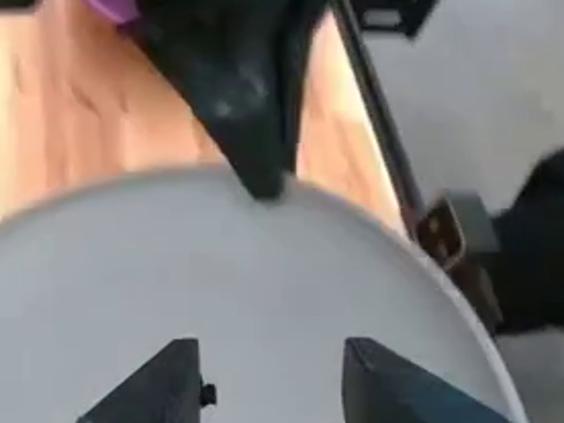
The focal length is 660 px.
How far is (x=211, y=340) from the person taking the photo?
22.6 cm

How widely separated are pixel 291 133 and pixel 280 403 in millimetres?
93

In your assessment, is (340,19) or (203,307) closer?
(203,307)

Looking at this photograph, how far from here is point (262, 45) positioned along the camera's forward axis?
221mm

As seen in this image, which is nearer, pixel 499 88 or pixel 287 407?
pixel 287 407

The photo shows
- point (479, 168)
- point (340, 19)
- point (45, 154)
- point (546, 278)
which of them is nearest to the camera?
point (45, 154)

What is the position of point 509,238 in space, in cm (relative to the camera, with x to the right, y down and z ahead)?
(25.1, 3.1, 76.3)

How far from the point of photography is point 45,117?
435mm

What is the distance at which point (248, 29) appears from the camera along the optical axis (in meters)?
0.21

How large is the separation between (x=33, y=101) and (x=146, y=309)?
0.862 feet

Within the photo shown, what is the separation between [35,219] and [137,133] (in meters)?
0.22

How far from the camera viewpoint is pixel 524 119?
1.80 metres

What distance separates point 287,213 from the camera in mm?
238

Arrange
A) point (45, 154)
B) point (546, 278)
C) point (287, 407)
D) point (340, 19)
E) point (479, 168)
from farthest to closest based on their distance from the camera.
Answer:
point (479, 168) → point (546, 278) → point (340, 19) → point (45, 154) → point (287, 407)

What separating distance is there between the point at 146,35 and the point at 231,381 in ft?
0.39

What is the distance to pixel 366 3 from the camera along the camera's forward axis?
821mm

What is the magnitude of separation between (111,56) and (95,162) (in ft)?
0.32

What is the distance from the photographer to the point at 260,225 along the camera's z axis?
23.8 centimetres

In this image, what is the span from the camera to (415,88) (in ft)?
5.75

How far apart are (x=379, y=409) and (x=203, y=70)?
160 millimetres

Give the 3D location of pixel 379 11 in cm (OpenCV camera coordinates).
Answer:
(11.4, -24.1, 83.4)

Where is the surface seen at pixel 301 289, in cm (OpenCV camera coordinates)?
(0.6, 2.7, 22.8)

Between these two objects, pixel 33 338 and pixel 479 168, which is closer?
pixel 33 338
